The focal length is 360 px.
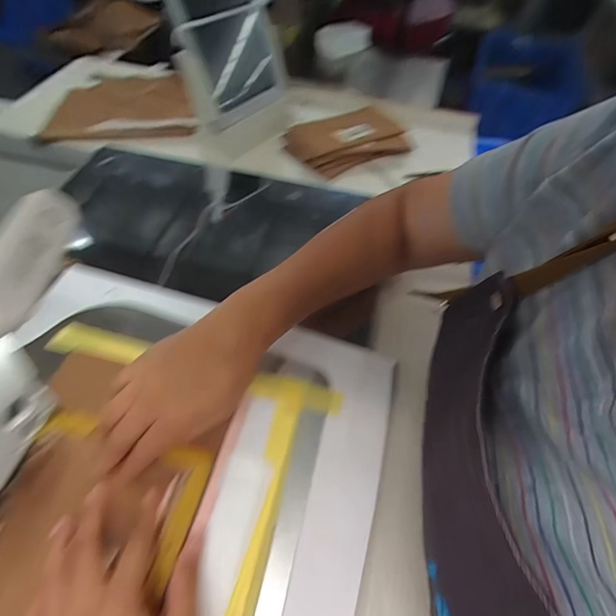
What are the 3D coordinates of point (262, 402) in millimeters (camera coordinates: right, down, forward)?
(-43, 88, 336)

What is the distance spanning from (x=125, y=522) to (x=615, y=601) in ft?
1.010

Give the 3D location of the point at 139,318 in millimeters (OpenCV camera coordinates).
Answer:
(-182, 11, 393)

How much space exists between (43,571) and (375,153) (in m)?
0.621

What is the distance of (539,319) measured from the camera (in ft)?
0.771

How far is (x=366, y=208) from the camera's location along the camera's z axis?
0.377m

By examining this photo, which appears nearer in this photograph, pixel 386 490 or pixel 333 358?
pixel 386 490

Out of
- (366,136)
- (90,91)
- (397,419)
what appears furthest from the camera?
(90,91)

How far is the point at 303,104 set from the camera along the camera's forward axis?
0.690m

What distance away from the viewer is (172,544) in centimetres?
28.0

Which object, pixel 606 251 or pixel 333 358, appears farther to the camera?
pixel 333 358

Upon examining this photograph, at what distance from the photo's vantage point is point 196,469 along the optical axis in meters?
0.308

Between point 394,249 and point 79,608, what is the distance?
1.192 feet

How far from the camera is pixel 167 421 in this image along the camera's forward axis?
27.9cm

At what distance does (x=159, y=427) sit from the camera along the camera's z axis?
280 mm

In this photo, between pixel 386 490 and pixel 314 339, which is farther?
pixel 314 339

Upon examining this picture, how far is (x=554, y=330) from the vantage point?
0.224m

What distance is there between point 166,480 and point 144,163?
1.543ft

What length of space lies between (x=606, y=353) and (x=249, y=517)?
0.907 ft

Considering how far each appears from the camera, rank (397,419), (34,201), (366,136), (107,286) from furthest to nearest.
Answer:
1. (366,136)
2. (107,286)
3. (397,419)
4. (34,201)

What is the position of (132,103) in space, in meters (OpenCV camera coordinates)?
(-0.352, -0.410, 0.725)

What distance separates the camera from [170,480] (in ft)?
0.989

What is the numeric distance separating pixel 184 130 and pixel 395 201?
43.3cm
